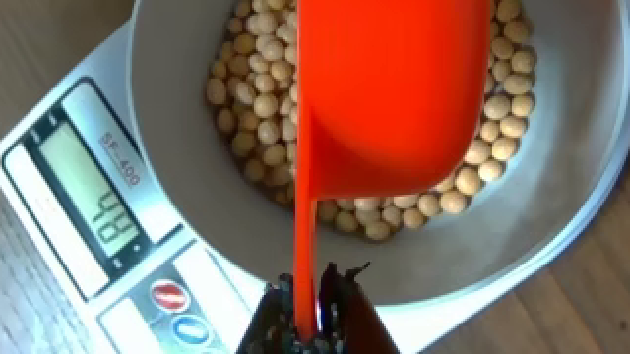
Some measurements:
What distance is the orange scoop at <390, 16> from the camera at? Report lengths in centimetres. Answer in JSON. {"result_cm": 9.2}
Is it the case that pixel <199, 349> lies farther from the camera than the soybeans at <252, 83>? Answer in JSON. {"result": true}
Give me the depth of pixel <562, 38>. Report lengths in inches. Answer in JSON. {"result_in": 6.4}
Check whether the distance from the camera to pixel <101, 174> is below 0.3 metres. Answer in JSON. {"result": true}
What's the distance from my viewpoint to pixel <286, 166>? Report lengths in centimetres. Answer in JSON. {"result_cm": 18.4}
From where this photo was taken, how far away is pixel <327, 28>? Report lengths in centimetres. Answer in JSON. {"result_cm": 9.2}
